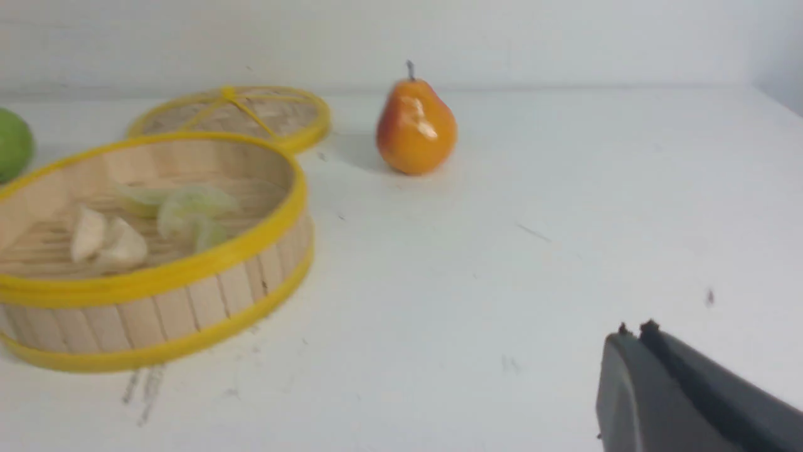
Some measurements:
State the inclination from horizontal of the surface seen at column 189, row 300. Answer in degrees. 87 deg
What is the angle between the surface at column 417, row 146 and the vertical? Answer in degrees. 3 deg
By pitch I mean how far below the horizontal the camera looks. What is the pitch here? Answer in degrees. 32 deg
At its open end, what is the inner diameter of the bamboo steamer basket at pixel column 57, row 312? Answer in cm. 21 cm
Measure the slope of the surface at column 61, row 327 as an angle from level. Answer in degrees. 89 deg
